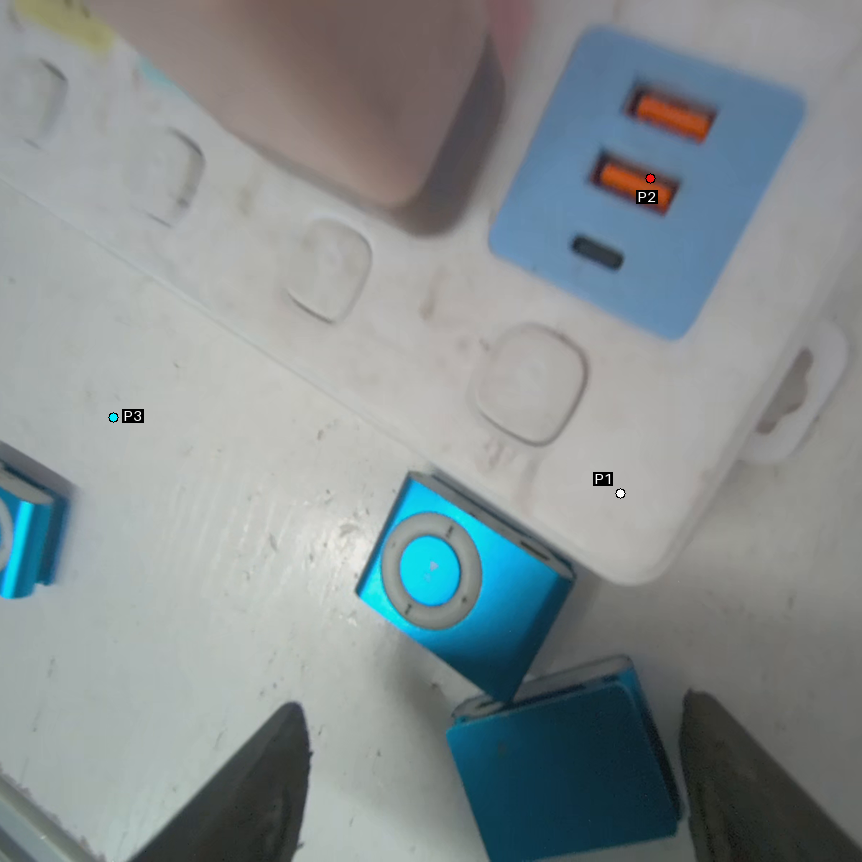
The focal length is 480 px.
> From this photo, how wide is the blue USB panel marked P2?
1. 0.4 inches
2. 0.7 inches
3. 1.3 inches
3.
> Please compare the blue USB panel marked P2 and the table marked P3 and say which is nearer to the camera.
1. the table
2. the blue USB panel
2.
